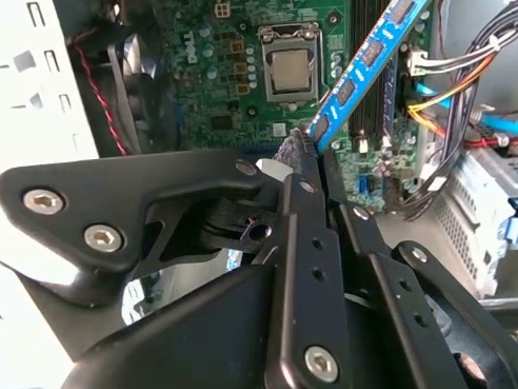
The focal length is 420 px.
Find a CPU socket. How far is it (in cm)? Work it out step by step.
Position in the image: (291, 45)
Edge pixels: (289, 25), (295, 101)
Size in pixels = sqrt((295 - 289)^2 + (101 - 25)^2) = 76 px
Physical size: about 6.4 cm
Distance from the camera = focal length * physical size / size in pixels = 420 * 6.4 / 76 = 35.4 cm
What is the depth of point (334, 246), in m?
0.10
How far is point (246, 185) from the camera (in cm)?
10.9
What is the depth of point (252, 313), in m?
0.08
